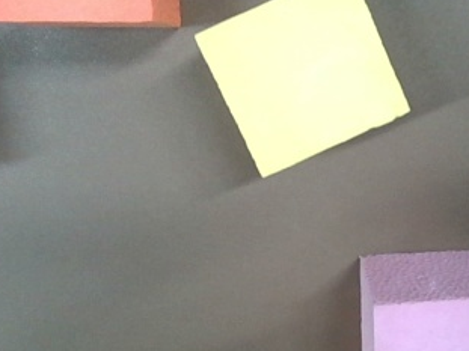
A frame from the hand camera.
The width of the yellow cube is 2.4 inches.
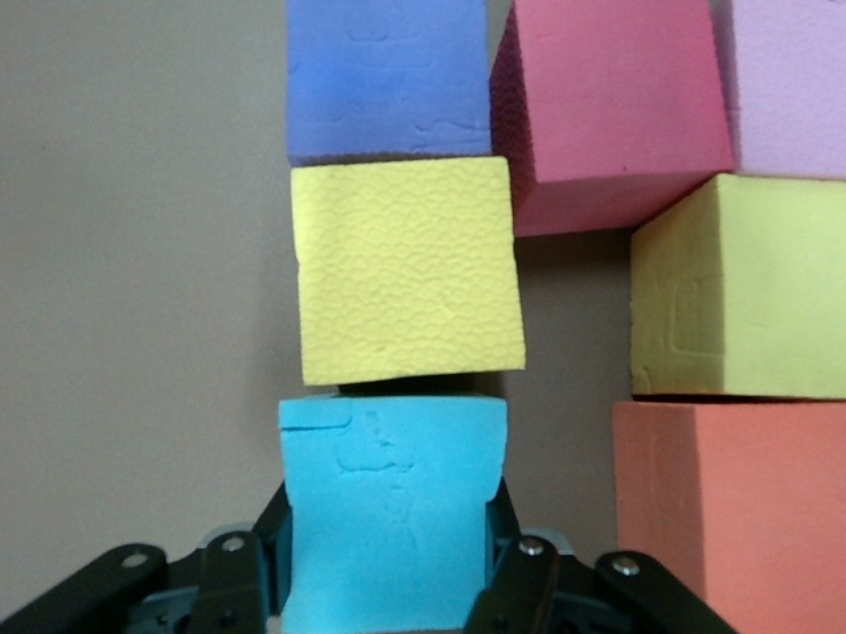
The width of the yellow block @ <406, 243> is 2.3 inches.
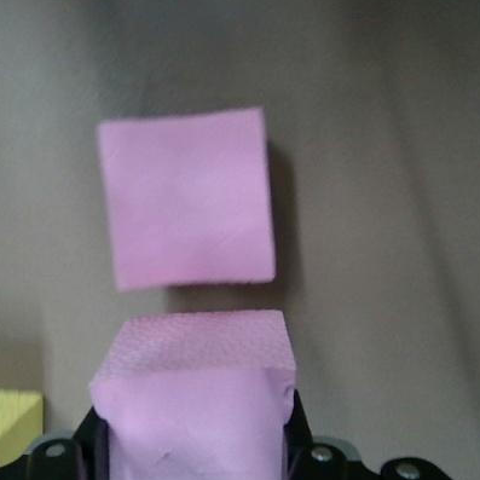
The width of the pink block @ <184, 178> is 2.3 inches.
